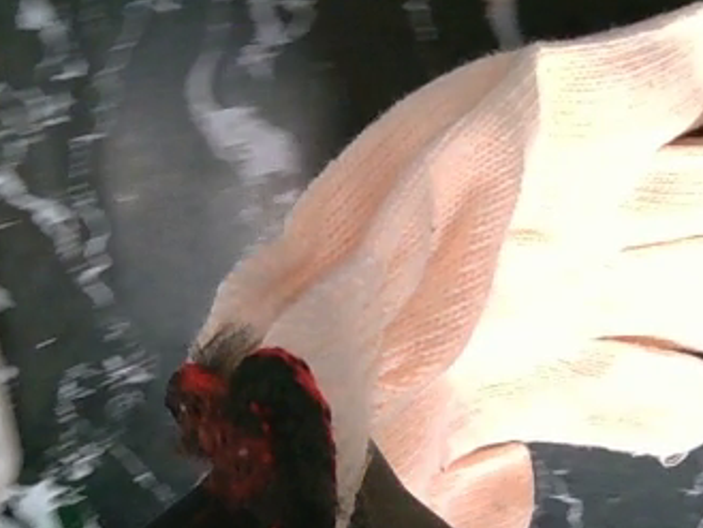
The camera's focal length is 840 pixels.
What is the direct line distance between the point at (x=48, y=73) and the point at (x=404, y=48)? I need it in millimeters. 84 mm.
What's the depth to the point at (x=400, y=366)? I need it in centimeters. 14.9 cm.
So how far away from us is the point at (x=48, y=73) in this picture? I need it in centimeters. 19.8 cm.
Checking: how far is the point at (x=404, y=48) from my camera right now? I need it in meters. 0.196 m.
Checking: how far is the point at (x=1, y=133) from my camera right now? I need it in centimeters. 20.4 cm.
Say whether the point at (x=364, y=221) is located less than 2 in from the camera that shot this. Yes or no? No.
